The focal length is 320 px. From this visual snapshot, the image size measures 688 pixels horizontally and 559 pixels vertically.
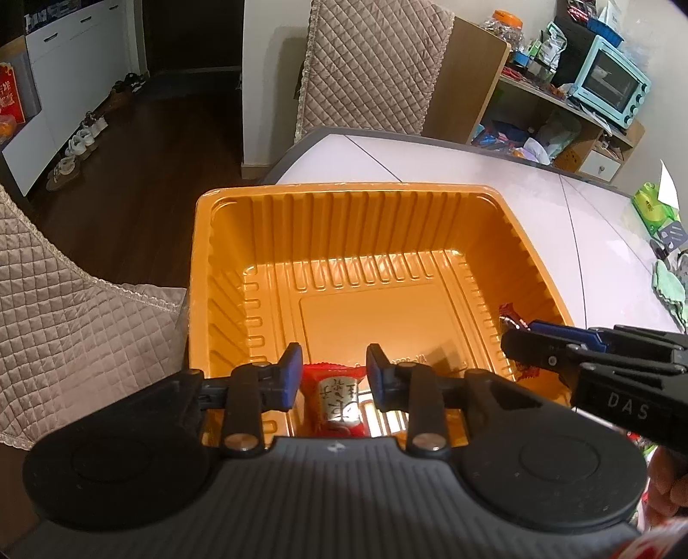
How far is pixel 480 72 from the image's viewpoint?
77.9 cm

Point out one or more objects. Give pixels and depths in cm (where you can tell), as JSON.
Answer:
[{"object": "green cloth", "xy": [670, 288]}, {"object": "silver label", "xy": [337, 400], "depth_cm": 18.8}, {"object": "orange plastic tray", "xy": [345, 216], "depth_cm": 26.2}, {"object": "oven", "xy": [610, 81]}, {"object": "green tissue box", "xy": [655, 210]}]

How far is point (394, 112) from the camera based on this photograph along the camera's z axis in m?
0.98

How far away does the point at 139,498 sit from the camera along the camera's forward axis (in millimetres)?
38

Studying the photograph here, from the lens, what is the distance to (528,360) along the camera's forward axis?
0.15m

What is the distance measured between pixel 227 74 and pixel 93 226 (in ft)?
5.71

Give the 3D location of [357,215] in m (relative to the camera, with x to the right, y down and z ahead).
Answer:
(0.019, -0.047, 0.265)

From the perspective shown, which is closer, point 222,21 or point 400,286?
point 400,286

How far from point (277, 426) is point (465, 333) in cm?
17.5

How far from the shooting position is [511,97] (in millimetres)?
1131

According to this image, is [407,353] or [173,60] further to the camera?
[173,60]

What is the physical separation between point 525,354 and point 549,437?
122 millimetres

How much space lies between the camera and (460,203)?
279 mm

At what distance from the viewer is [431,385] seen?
8.8cm

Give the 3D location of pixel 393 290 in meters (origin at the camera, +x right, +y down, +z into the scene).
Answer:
(0.051, 0.016, 0.281)

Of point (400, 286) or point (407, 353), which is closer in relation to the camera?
point (407, 353)

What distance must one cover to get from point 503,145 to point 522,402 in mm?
1199

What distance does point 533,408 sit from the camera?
65 mm
